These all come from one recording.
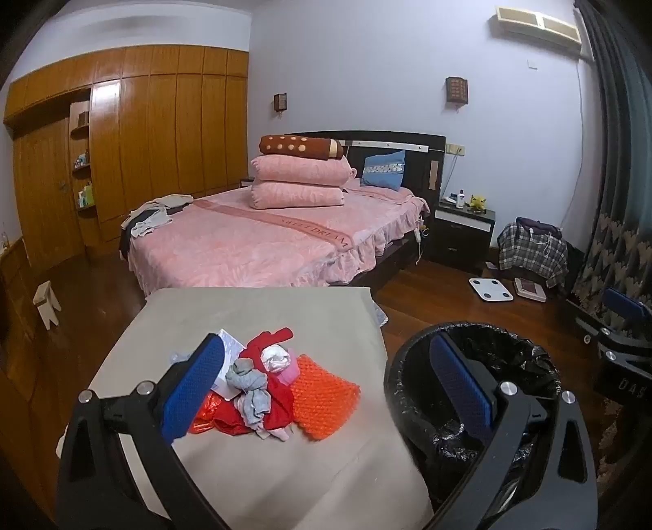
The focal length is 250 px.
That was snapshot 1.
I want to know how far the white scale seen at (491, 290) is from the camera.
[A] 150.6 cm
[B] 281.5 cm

A

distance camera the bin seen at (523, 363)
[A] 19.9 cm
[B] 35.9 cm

B

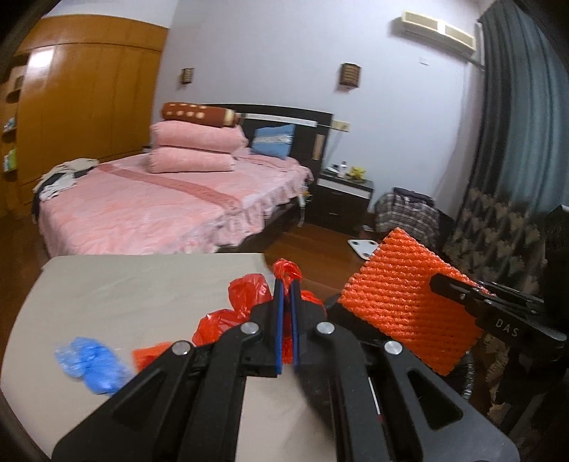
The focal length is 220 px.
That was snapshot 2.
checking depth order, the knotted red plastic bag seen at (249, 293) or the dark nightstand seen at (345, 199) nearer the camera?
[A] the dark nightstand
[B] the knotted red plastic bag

B

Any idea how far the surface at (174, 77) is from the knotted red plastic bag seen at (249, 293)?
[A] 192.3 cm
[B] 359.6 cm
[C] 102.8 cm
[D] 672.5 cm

B

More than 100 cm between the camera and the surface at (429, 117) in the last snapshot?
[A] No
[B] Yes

B

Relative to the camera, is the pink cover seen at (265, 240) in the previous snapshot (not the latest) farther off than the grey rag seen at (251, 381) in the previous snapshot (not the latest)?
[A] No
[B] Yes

B

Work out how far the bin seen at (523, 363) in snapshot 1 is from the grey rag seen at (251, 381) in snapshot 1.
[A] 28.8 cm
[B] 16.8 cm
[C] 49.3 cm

C

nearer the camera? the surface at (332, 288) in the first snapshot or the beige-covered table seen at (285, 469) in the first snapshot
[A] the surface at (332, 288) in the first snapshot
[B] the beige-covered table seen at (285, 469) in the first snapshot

B

